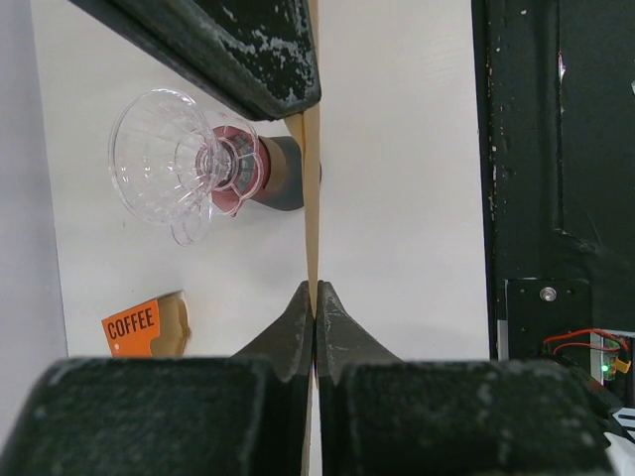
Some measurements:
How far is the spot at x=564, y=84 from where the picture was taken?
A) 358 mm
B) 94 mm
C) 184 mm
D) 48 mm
A
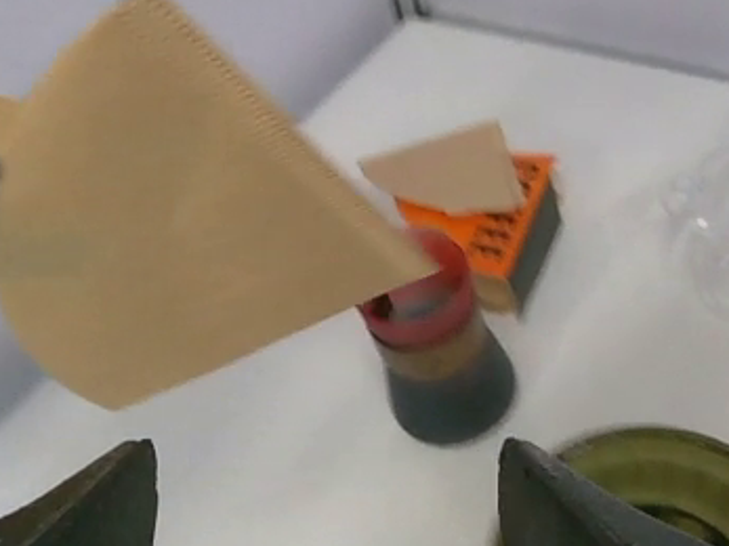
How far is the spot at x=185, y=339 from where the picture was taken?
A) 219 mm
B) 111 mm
A
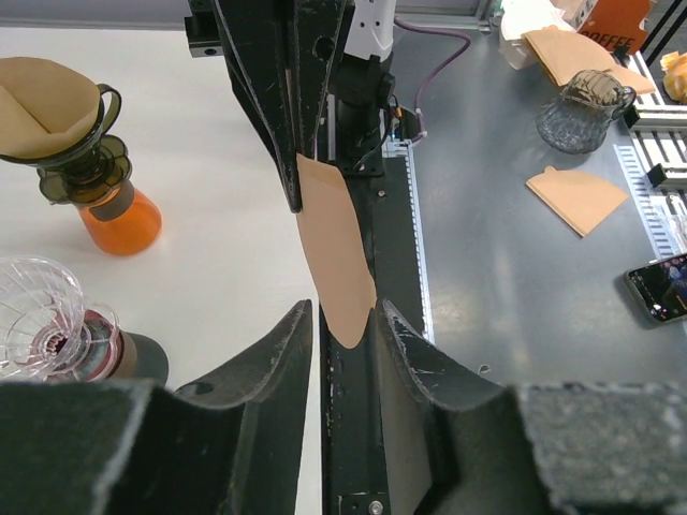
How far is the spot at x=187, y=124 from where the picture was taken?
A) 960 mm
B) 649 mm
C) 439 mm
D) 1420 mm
B
